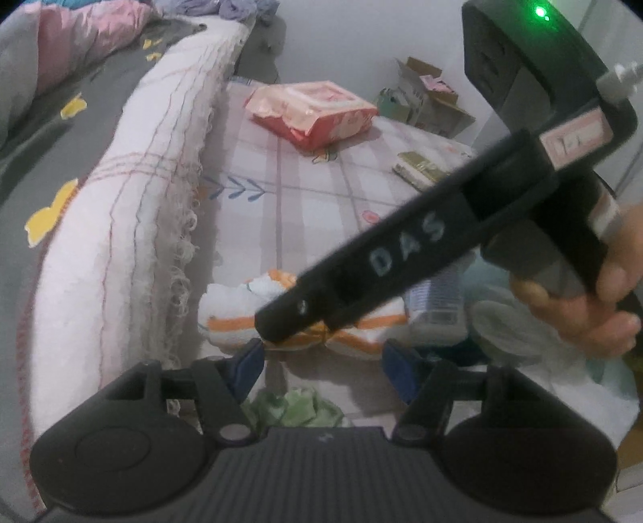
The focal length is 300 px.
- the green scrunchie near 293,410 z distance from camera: 13.4 centimetres
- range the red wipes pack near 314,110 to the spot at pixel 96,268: 29.9 centimetres
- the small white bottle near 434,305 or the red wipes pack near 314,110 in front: the small white bottle
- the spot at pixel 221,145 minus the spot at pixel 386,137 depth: -15.8 centimetres
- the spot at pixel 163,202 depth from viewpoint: 15.6 centimetres
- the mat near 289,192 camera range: 28.7 centimetres
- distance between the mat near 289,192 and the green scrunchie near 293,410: 21.3 centimetres
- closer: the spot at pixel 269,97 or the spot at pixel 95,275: the spot at pixel 95,275
